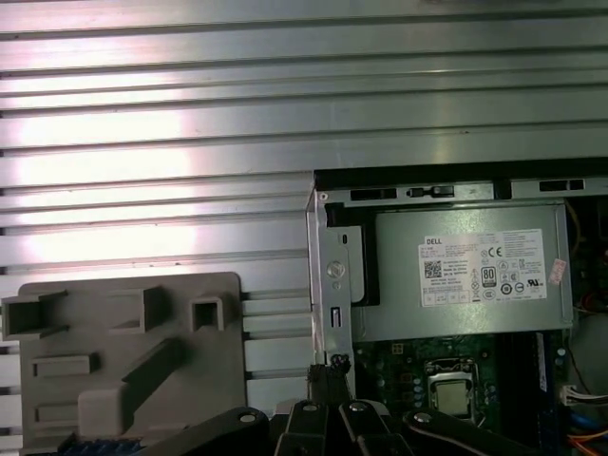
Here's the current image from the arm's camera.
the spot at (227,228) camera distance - 15 in
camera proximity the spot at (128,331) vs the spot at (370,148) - the spot at (128,331)
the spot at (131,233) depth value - 15 in
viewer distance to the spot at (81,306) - 15 in
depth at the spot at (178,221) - 15 in
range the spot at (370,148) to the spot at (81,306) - 13 in
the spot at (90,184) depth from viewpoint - 15 in
